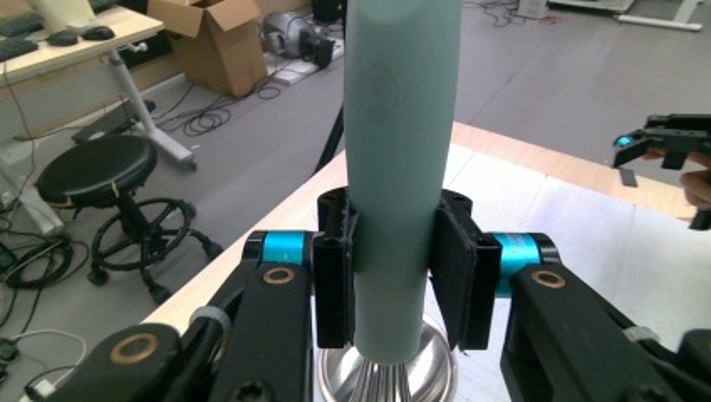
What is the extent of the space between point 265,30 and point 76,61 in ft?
4.468

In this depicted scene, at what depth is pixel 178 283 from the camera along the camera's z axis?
1.255 meters

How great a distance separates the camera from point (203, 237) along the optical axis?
1.301m

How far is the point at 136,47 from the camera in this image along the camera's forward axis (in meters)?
1.582

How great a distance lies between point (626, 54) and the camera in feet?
7.553

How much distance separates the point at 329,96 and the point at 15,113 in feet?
4.624

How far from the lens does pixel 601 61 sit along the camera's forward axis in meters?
2.243

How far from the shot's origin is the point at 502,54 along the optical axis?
2.388 meters

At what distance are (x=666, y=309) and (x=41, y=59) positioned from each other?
1590 mm

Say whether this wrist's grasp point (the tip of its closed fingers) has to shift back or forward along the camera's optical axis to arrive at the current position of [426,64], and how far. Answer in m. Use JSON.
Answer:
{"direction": "back", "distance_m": 0.042}

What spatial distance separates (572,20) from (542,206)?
294.5cm

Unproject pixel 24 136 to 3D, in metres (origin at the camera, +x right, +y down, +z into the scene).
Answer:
(-1.372, -0.268, 1.495)

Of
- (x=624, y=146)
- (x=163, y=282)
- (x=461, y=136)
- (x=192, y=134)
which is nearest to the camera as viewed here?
(x=624, y=146)

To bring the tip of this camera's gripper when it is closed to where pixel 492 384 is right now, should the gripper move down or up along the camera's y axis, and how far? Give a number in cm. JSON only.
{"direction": "down", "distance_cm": 18.2}

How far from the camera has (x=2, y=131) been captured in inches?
56.27

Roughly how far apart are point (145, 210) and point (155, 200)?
126mm

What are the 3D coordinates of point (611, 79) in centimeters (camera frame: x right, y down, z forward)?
(146.9, -70.0, 207.6)

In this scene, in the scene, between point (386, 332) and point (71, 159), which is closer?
point (386, 332)

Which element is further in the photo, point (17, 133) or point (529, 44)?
point (529, 44)

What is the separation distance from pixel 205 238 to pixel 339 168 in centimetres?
84.2

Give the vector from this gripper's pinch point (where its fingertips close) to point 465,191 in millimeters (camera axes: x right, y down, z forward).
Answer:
(165, -22, 468)

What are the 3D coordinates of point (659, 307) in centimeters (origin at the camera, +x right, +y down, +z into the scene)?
(35.7, 12.5, 42.4)

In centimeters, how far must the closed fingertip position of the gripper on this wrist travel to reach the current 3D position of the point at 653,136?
39.2

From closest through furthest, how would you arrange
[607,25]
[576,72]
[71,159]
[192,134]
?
[71,159]
[192,134]
[576,72]
[607,25]

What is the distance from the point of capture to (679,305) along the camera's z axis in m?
0.425

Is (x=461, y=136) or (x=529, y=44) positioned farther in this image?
(x=529, y=44)

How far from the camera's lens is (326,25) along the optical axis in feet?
9.163
